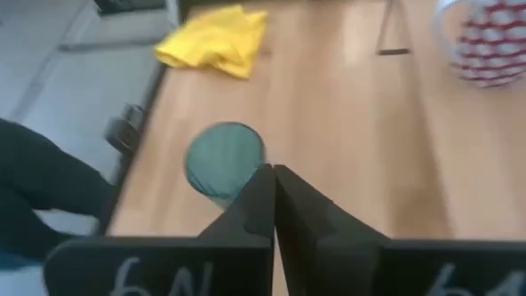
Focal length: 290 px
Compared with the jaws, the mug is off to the right.
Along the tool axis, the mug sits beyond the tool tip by 7 inches.
